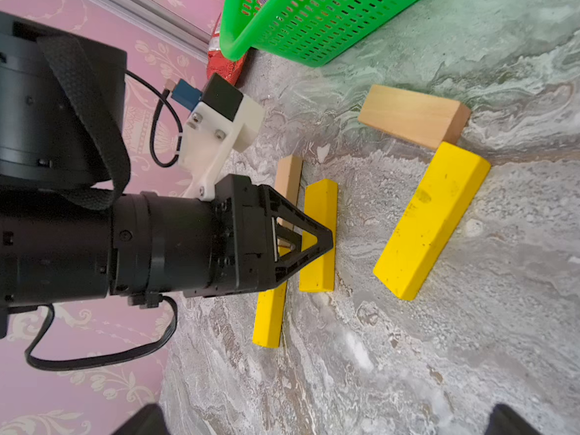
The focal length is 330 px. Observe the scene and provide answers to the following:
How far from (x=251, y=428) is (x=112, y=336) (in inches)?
15.85

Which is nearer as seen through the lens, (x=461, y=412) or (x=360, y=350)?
(x=461, y=412)

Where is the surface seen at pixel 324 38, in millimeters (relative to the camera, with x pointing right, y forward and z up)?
(33, 307, 150)

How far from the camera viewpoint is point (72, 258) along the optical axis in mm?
172

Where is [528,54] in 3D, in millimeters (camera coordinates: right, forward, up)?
(134, 179, 85)

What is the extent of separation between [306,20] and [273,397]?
1.023ft

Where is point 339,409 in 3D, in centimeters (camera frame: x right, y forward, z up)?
(3.7, 23.6, -13.2)

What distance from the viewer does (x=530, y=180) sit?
16.3 centimetres

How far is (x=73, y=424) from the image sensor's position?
581 mm

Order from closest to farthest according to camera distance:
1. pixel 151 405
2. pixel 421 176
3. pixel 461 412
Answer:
pixel 151 405
pixel 461 412
pixel 421 176

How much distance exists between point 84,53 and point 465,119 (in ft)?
0.656

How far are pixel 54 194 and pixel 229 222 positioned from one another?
8.6 centimetres

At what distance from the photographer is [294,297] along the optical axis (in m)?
0.316

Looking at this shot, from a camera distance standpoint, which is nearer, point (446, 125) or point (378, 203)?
point (446, 125)

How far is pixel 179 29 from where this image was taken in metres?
0.684

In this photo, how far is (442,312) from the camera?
18.7cm

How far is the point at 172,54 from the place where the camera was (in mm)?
707

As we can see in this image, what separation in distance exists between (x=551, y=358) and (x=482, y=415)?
44mm

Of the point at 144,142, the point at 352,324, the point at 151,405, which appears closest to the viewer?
the point at 151,405

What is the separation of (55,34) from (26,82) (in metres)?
0.021

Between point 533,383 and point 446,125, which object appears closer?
point 533,383

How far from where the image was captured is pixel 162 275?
19.6 centimetres

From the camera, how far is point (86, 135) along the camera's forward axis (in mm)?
160
